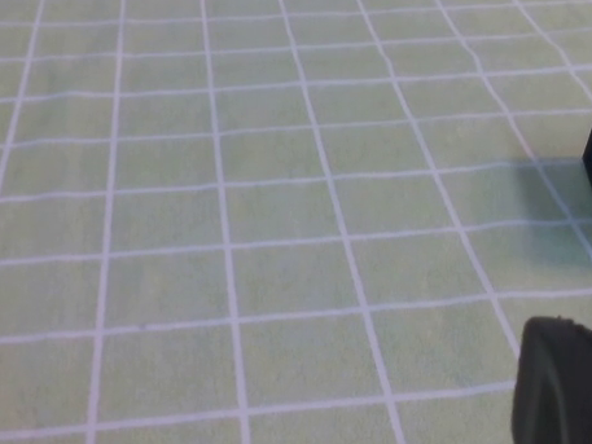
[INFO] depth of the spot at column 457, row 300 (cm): 29.3
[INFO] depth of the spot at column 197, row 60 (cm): 42.4
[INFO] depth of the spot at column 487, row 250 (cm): 31.4
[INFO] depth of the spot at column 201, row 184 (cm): 34.3
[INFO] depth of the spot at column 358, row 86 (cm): 40.7
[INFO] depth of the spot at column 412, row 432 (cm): 24.9
